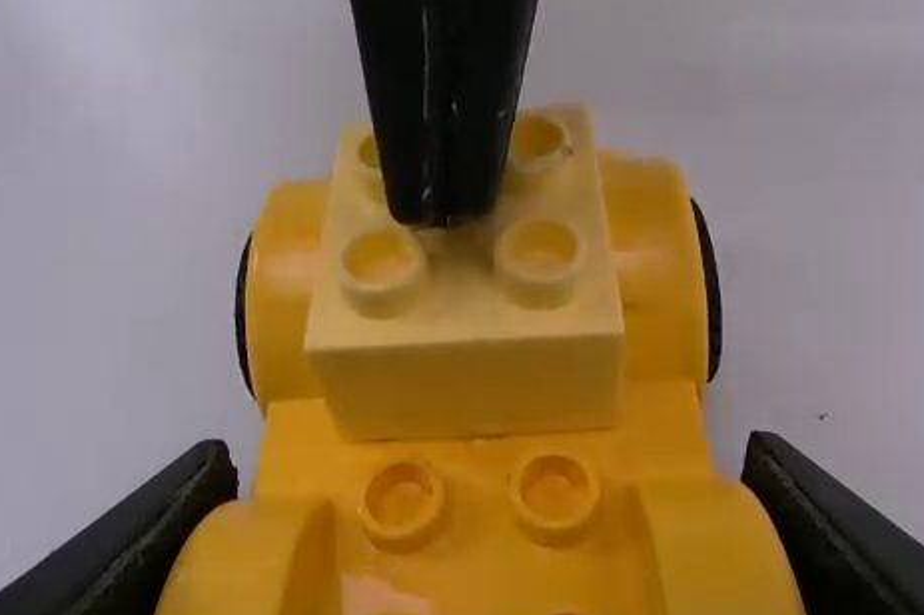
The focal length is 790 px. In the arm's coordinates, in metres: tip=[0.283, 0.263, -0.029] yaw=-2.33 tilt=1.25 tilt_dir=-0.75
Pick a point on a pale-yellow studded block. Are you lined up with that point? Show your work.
Pale-yellow studded block: at (473, 376)
Where the gripper would land if it went straight down: (491, 482)
Offset right in the picture: about -0.001 m
Offset up in the picture: about 0.004 m
Picture right, in the arm's axes = (cos(yaw), sin(yaw)) = (cos(-2.33), sin(-2.33)) = (-0.688, -0.725)
Picture up, in the arm's axes = (-sin(yaw), cos(yaw)) = (0.725, -0.688)
Move = offset right * picture right + offset up * picture up = -0.001 * (-0.688, -0.725) + 0.004 * (0.725, -0.688) = (0.004, -0.002) m
Target = tip + move = (0.283, 0.263) + (0.004, -0.002) = (0.287, 0.261) m
Length of the move = sqrt(0.004^2 + (-0.002)^2) = 0.004 m
Lined up (within 0.02 m)? 0.004 < 0.02, so yes
